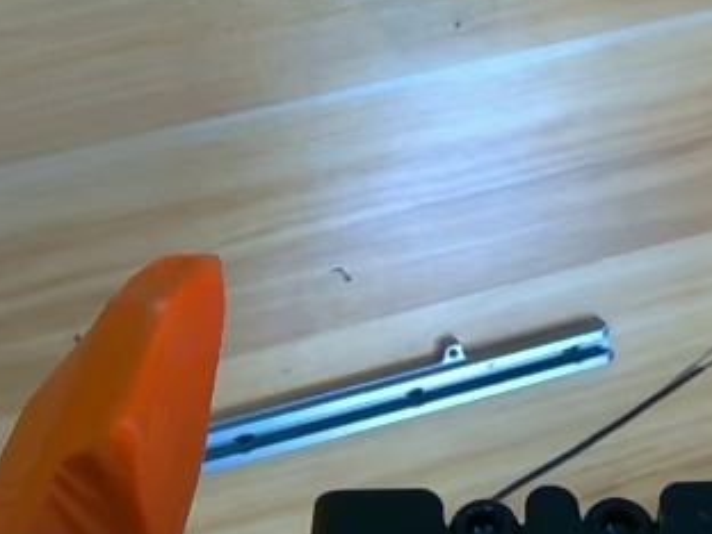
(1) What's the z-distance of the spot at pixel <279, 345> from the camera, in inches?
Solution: ~14.2 inches
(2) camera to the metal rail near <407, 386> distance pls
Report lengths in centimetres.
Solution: ~36.2 centimetres
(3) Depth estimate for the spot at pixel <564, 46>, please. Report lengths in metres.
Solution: ~0.348 metres
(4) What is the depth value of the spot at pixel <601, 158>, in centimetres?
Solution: ~35.9 centimetres
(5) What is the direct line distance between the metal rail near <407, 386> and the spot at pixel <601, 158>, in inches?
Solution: ~4.8 inches
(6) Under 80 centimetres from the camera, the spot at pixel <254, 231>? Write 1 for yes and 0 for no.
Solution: 1
